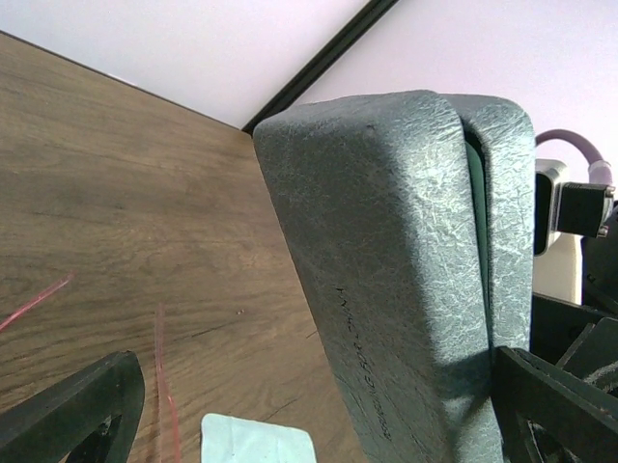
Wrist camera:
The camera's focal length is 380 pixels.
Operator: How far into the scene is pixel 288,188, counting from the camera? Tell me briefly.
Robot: Roughly 120 millimeters from the viewpoint.
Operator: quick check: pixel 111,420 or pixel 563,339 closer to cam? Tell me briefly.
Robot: Pixel 111,420, by the look of it.
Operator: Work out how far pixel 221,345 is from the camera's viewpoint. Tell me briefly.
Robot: It's roughly 386 millimeters from the lens.
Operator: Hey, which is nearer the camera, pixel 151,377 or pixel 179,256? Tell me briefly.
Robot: Pixel 151,377 is nearer.
